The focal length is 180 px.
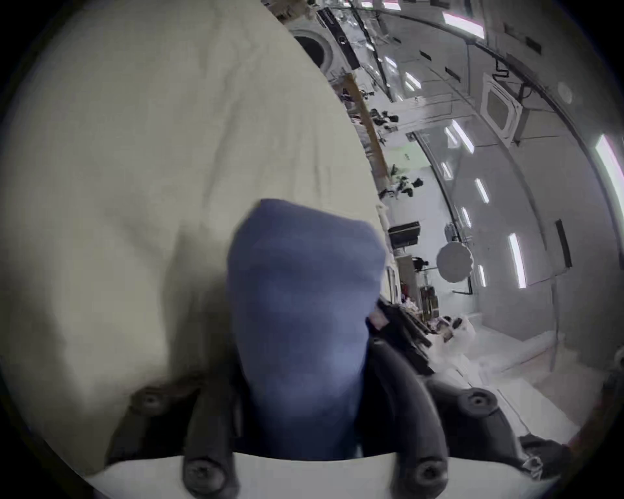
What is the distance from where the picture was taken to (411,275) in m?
3.299

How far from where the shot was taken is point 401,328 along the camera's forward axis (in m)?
0.176

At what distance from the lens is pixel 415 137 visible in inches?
247.01

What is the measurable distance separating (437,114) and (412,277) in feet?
20.517

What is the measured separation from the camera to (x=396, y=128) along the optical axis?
5.441 meters

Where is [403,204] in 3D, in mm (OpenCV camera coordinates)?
(2651, -1331, 4898)

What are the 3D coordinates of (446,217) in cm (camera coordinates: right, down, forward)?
(467.9, -114.9, 532.0)

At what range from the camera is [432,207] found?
534.4cm

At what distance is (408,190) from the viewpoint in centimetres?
371.8

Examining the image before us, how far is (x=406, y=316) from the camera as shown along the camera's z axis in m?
0.186

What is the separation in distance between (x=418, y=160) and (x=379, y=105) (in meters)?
2.944

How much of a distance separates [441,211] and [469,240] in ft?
4.806

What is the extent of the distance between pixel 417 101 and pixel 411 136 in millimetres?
1777

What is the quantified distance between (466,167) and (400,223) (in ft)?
15.903

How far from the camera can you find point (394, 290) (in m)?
0.667

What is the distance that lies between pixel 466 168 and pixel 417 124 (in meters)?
2.870

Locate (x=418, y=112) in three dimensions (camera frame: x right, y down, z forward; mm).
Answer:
(3805, -4913, 4702)

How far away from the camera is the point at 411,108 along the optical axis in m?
4.616
